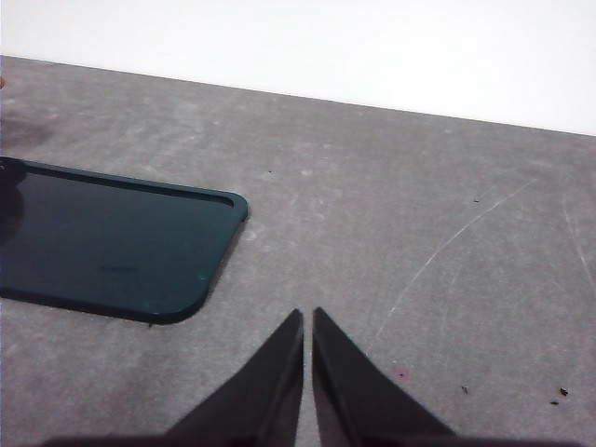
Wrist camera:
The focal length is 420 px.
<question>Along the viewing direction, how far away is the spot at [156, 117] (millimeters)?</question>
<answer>It's about 557 mm away.</answer>
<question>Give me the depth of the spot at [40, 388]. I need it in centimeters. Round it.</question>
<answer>I'd estimate 22 cm.</answer>
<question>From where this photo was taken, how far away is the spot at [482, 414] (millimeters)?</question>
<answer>The depth is 236 mm.</answer>
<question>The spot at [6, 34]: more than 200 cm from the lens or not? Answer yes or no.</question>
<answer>No</answer>
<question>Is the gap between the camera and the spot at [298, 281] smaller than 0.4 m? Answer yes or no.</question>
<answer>Yes</answer>
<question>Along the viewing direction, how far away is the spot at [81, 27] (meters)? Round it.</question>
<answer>The spot at [81, 27] sits about 0.68 m away.</answer>
